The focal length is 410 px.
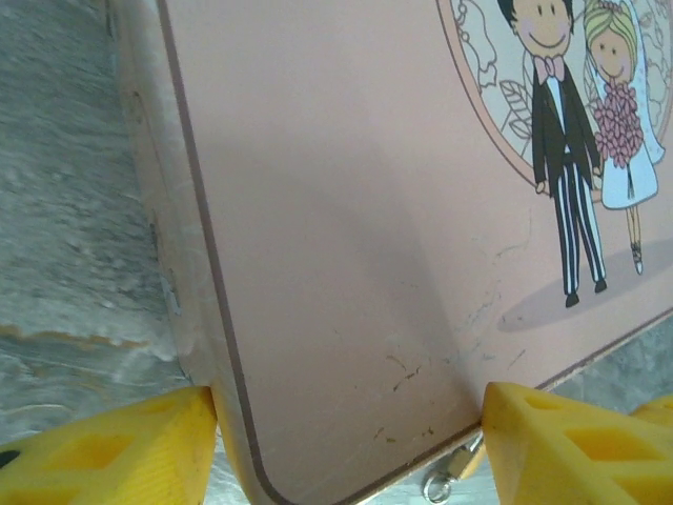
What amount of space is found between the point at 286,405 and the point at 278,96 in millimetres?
57

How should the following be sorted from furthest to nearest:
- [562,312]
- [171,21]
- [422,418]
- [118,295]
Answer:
[118,295] > [562,312] > [422,418] > [171,21]

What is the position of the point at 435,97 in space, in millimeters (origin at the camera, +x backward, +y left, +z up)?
(-95, -22, 36)

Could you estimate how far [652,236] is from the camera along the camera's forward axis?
13.7 centimetres

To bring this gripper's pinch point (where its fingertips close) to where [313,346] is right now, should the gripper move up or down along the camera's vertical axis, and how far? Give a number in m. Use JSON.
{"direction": "up", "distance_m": 0.017}

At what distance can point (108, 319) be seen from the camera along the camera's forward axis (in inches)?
5.18

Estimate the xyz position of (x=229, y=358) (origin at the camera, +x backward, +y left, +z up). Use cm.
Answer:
(-7.2, 1.9, -1.8)

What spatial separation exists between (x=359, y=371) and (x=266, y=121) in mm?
51

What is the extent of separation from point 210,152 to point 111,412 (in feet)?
0.171

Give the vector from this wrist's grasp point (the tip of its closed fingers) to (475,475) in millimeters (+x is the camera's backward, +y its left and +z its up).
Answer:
(-119, -68, -80)

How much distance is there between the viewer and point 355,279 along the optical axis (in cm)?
8.3

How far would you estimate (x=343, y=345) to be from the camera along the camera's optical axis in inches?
3.19

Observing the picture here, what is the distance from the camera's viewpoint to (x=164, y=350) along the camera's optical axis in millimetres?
140

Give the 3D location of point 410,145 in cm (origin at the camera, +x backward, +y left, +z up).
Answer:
(-9.1, -1.5, 2.4)

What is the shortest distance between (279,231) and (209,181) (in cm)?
1.5

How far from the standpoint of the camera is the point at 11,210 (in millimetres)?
120

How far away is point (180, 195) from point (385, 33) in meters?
0.056

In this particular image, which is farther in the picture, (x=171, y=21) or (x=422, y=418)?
(x=422, y=418)

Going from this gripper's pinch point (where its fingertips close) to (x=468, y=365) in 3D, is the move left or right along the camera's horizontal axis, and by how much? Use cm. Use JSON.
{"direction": "right", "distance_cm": 2.8}

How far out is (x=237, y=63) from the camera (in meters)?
0.073

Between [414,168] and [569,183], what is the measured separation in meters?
0.055

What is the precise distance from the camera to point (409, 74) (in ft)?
0.300

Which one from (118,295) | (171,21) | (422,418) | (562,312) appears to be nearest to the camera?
(171,21)

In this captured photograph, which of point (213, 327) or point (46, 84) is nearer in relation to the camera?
point (213, 327)

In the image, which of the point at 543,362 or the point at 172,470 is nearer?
the point at 172,470

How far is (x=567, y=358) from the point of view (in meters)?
0.113

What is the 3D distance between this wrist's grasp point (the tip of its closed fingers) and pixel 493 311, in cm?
4.2
